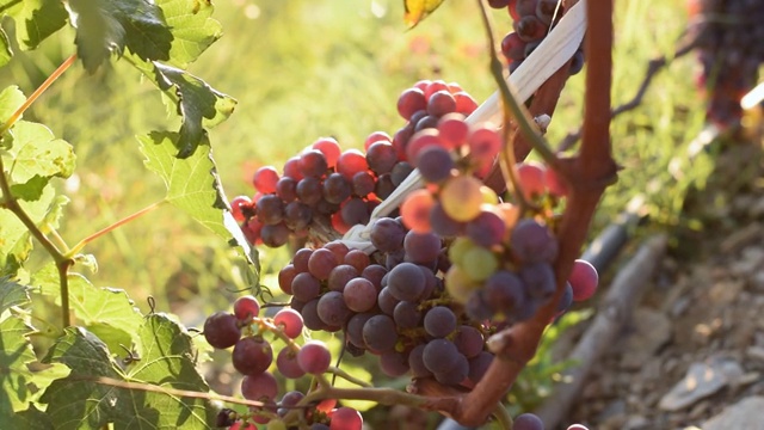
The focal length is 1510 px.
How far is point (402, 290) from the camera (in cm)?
59.1
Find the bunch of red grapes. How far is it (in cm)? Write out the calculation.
Position in the image: (340, 174)
Edges: (247, 237), (467, 93)
Span in pixels = √((467 − 247)² + (237 − 93)²) = 263 px
Real span ≈ 12.4 cm
Distance = focal length × real span ÷ span in pixels = 1510 × 12.4 ÷ 263 = 71.2 cm
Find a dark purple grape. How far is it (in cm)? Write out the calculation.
Position in the image: (533, 241)
Edges: (513, 228), (555, 257)
Span in pixels = √((555 − 513)² + (257 − 228)²) = 51 px
Real span ≈ 1.6 cm
Distance = focal length × real span ÷ span in pixels = 1510 × 1.6 ÷ 51 = 47.4 cm
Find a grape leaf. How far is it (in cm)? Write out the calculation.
Position in the image: (195, 188)
Edges: (151, 133), (259, 269)
Span in pixels = √((259 − 151)² + (269 − 133)²) = 174 px
Real span ≈ 7.7 cm
Distance = focal length × real span ÷ span in pixels = 1510 × 7.7 ÷ 174 = 66.8 cm
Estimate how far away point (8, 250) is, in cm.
66.8
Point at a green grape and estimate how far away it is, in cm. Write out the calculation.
Position in the image: (462, 197)
Edges: (458, 220), (464, 176)
Span in pixels = √((464 − 458)² + (220 − 176)²) = 44 px
Real span ≈ 1.4 cm
Distance = focal length × real span ÷ span in pixels = 1510 × 1.4 ÷ 44 = 48.0 cm
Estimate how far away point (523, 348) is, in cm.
51.6
